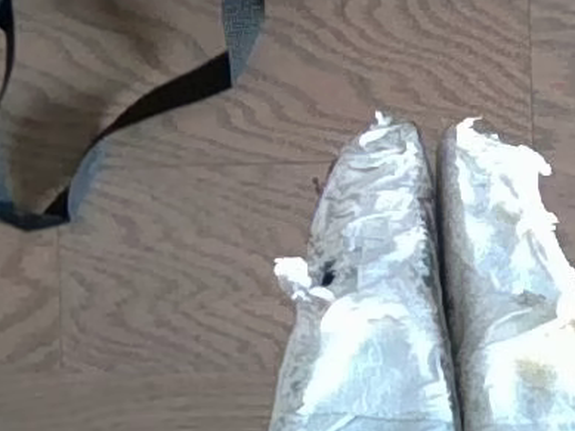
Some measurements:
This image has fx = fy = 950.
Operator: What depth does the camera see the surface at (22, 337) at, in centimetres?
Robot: 62.7 centimetres.
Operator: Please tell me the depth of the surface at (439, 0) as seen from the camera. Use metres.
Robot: Somewhere near 0.590 metres.
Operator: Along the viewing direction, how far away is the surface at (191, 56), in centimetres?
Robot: Estimated at 61.2 centimetres.
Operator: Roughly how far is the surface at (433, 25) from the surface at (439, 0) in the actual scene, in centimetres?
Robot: About 1.6 centimetres apart.
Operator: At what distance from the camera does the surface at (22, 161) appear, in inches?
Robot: Roughly 24.7 inches.
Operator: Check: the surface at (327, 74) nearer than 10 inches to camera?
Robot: No
